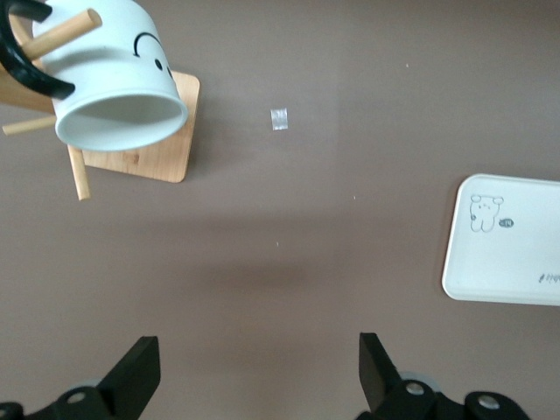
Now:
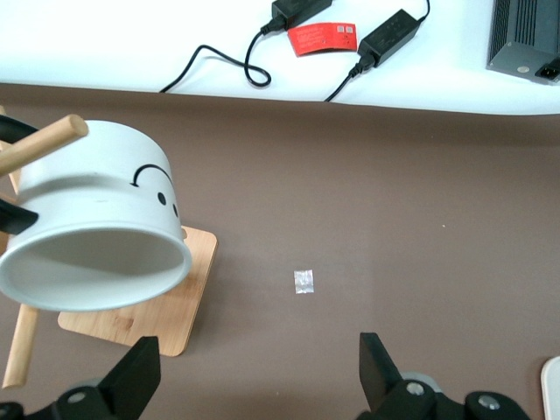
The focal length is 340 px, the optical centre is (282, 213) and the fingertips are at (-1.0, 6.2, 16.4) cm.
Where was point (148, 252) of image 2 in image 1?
[153, 107]
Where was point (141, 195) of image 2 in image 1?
[143, 64]
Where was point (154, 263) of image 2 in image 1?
[157, 115]
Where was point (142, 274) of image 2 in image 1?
[148, 122]
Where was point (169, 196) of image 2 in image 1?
[163, 61]
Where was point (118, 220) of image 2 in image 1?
[132, 88]
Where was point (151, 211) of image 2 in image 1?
[153, 77]
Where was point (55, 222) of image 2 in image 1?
[88, 91]
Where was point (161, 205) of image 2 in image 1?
[159, 70]
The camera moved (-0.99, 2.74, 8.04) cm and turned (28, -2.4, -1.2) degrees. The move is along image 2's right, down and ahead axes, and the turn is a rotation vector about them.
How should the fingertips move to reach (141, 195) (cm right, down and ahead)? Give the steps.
Same point in image 1: (143, 64)
Lens distortion: small
With the camera's turn undone = (143, 64) rotated by (-28, 2.4, 1.2) degrees = (171, 237)
Disparity in y = 237 - 195 = 42 px
Pixels from centre = 237 - 213 = 24 px
Depth = (focal length · move down - pixels from centre · move ahead) / disparity = (340 · 2.74 - 24 · 8.04) / 42 = (931.6 - 192.96) / 42 = 738.64 / 42 = 17.6 cm
Right of the camera = (x - centre x) · depth / focal length = (141 - 282) · 17.6 / 340 = -7.3 cm
Down from the camera = (y - centre y) · depth / focal length = (195 - 213) · 17.6 / 340 = -0.9 cm
From the fingertips = (right, down, depth) - fingertips = (-7.3, -0.9, 17.6) - (-1.0, 6.2, 16.4) = (-6.3, -7.1, 1.2) cm
Between the fingers? no
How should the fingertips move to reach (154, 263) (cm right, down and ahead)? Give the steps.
Same point in image 1: (157, 115)
Lens distortion: small
With the camera's turn undone = (157, 115) rotated by (-28, 2.4, 1.2) degrees = (176, 283)
Disparity in x = 176 - 154 = 22 px
Pixels from centre = 176 - 282 = -106 px
Depth = (focal length · move right - pixels from centre · move ahead) / disparity = (340 · (-0.99) - (-106) · 8.04) / 22 = (-336.6 - (-852.24)) / 22 = 515.64 / 22 = 23.4 cm
Right of the camera = (x - centre x) · depth / focal length = (154 - 282) · 23.4 / 340 = -8.8 cm
Down from the camera = (y - centre y) · depth / focal length = (263 - 213) · 23.4 / 340 = 3.4 cm
From the fingertips = (right, down, depth) - fingertips = (-8.8, 3.4, 23.4) - (-1.0, 6.2, 16.4) = (-7.8, -2.8, 7.0) cm
Between the fingers? no
